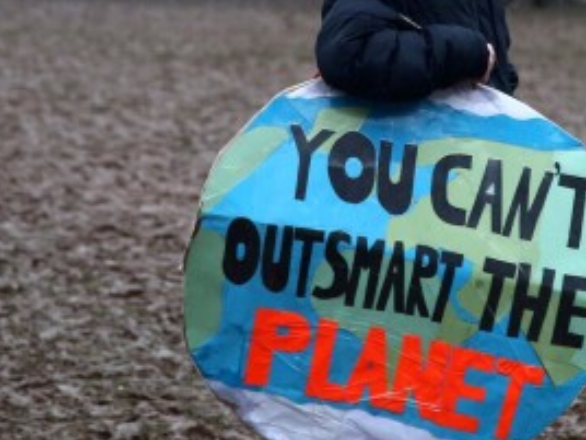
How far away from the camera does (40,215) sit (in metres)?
11.9

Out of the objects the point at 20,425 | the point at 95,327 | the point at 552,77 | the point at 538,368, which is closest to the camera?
the point at 538,368

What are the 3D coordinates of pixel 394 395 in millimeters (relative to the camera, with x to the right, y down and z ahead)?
(203, 349, 5405)

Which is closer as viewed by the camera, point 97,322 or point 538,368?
point 538,368

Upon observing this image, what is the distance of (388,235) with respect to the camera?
17.7ft

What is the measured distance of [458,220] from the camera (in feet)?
17.7

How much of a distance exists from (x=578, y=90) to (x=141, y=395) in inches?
460

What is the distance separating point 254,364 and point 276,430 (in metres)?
0.14

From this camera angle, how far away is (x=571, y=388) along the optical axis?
17.6ft

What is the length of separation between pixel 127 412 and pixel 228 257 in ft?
7.56

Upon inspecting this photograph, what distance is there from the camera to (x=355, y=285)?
17.7ft

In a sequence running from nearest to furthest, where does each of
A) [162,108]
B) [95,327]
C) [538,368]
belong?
[538,368]
[95,327]
[162,108]

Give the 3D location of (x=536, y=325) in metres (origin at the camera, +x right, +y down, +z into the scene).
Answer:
(0.48, 0.21, 5.35)

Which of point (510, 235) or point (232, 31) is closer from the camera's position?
point (510, 235)

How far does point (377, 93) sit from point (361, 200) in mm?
216

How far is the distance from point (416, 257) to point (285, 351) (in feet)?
1.07

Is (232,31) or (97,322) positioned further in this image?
(232,31)

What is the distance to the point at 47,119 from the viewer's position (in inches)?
641

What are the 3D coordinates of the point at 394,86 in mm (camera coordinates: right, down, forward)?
(202, -265, 5367)

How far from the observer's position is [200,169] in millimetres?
13897

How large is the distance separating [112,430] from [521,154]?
2321 mm

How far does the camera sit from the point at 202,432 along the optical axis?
24.4 feet

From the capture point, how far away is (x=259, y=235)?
541cm
